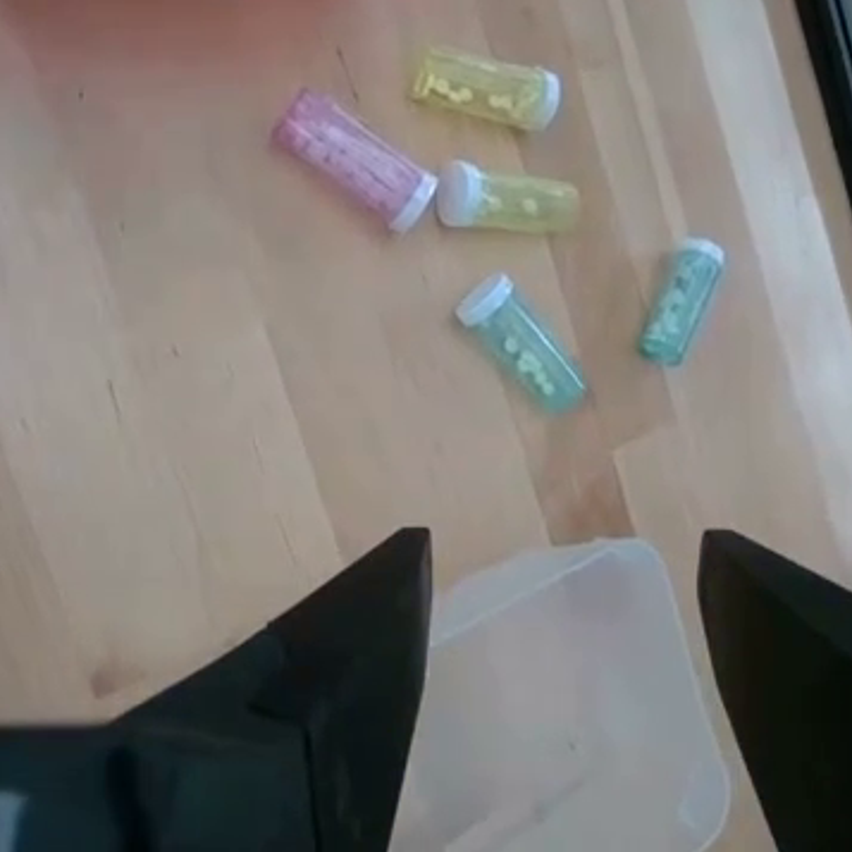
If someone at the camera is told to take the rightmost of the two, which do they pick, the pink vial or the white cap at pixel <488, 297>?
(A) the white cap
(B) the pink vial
A
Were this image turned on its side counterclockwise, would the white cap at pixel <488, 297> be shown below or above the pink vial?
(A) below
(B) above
B
